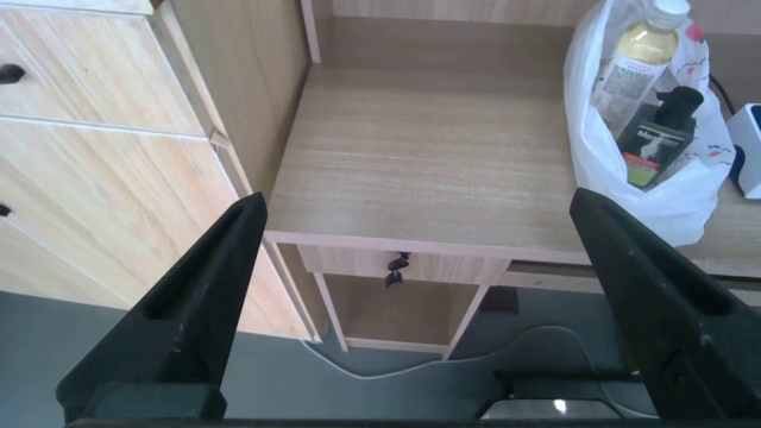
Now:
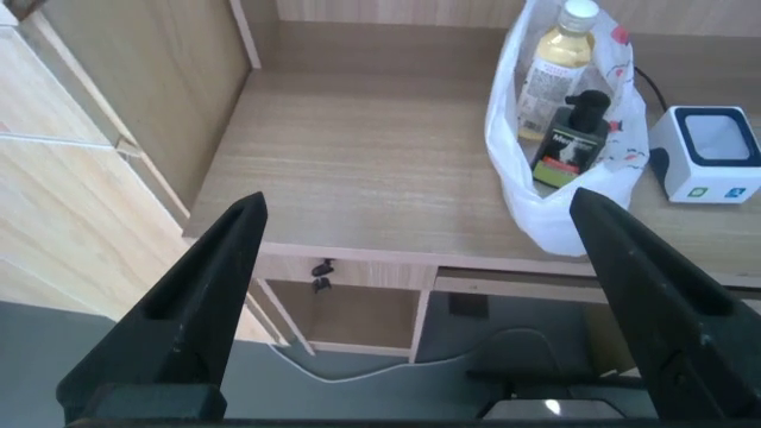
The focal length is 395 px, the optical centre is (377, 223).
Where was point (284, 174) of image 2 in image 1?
[358, 168]
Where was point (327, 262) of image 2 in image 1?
[404, 255]
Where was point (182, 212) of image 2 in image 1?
hidden
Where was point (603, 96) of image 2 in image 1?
[695, 92]
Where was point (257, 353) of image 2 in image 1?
[288, 350]
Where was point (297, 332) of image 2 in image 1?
[338, 328]
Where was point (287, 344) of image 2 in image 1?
[320, 340]
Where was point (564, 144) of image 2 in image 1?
[648, 140]
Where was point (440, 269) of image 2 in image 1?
[513, 263]
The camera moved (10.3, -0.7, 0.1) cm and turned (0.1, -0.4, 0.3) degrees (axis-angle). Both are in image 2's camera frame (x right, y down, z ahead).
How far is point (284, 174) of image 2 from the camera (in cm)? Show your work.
Same point in image 1: (358, 168)
Lens distortion: small
Without the rotation = (358, 168) rotated by (-0.1, 0.4, -0.3) degrees = (360, 169)
Parallax in x = 360 - 284 = 76 px
Pixels from centre = 360 - 377 = -17 px
Depth = (focal length * move right - pixels from centre * move ahead) / parallax = (395 * 10.3 - (-17) * 0.1) / 76 = (4068.5 - (-1.7)) / 76 = 4070.2 / 76 = 53.6 cm
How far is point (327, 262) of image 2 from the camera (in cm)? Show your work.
Same point in image 1: (404, 255)
Lens distortion: small
Without the rotation = (404, 255) rotated by (-0.1, 0.4, -0.3) degrees = (407, 256)
Parallax in x = 407 - 327 = 80 px
Pixels from centre = 407 - 377 = 30 px
Depth = (focal length * move right - pixels from centre * move ahead) / parallax = (395 * 10.3 - 30 * 0.1) / 80 = (4068.5 - 3) / 80 = 4065.5 / 80 = 50.8 cm
